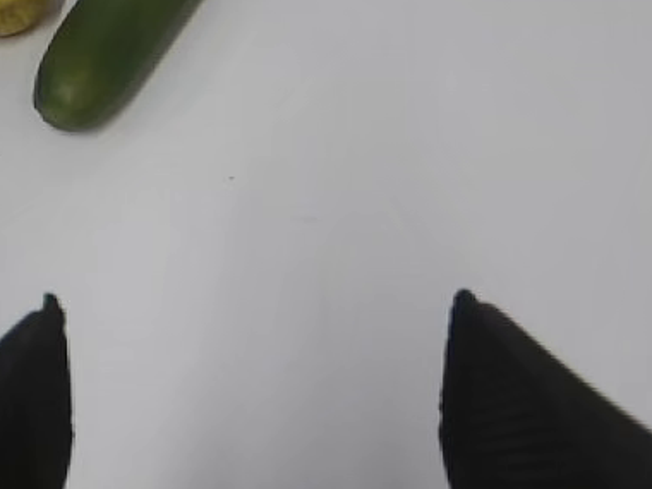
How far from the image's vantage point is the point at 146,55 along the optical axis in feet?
1.34

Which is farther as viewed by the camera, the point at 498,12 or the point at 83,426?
the point at 498,12

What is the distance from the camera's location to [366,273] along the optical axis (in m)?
0.38

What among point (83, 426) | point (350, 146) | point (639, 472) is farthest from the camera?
point (350, 146)

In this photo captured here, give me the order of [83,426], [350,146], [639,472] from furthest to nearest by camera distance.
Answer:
[350,146] → [83,426] → [639,472]

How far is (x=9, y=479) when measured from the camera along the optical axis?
92 millimetres

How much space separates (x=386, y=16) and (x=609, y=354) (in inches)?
8.49

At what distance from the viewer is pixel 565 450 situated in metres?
0.09

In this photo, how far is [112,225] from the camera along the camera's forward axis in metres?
0.38

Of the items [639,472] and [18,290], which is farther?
[18,290]

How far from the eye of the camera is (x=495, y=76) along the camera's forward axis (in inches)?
17.92

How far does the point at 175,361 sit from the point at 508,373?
268 mm

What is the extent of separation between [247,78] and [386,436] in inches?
7.73

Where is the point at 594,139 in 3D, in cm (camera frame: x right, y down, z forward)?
(13.7, -5.4, 44.0)

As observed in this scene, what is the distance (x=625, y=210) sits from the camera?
42.0cm

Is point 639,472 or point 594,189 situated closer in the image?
point 639,472

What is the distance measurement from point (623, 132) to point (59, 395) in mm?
391

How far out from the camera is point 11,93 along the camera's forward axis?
0.41 m

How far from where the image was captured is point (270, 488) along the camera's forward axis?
332 millimetres

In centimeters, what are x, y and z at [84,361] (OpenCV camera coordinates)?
(-10.0, 4.8, 34.7)

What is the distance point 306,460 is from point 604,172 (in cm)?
21.1

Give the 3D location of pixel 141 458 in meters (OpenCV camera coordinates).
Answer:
(-0.072, 0.083, 0.331)

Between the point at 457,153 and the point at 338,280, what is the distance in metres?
0.10
